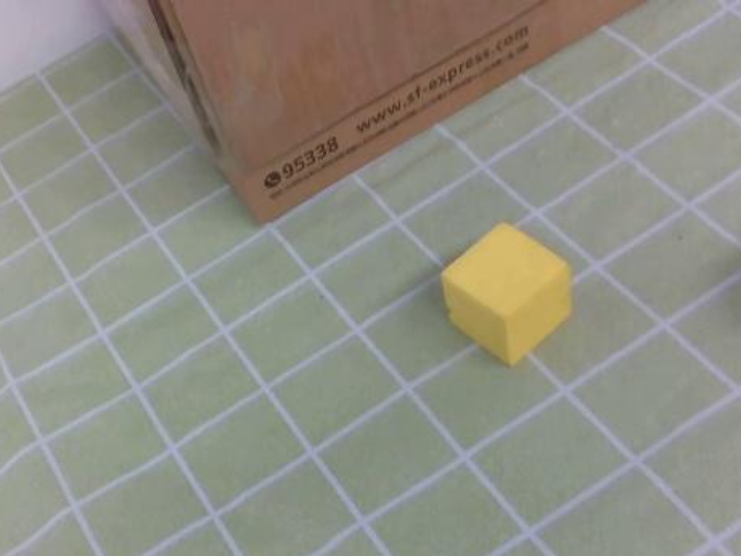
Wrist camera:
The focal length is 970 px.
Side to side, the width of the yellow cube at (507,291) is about 4.9 cm.
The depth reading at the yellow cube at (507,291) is 38.1 cm.
